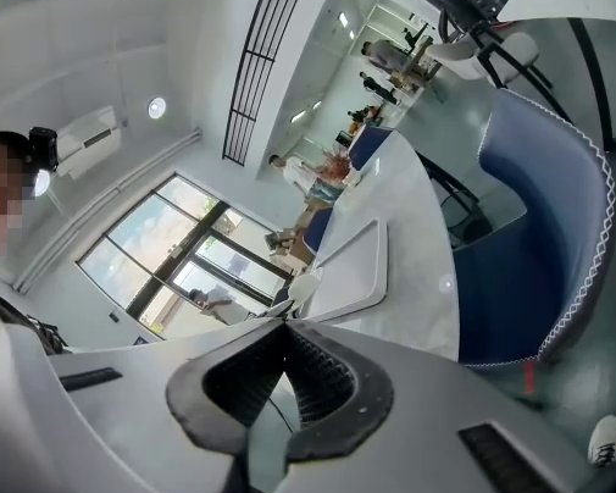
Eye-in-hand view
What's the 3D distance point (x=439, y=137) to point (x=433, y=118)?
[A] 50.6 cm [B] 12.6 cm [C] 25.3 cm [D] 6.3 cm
[A] 50.6 cm
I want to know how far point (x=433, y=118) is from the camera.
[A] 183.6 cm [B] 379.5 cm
[A] 183.6 cm
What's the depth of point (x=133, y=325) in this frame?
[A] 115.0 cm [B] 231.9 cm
[B] 231.9 cm
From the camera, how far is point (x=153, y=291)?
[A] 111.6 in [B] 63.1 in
[A] 111.6 in
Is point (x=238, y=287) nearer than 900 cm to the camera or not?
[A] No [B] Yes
[B] Yes
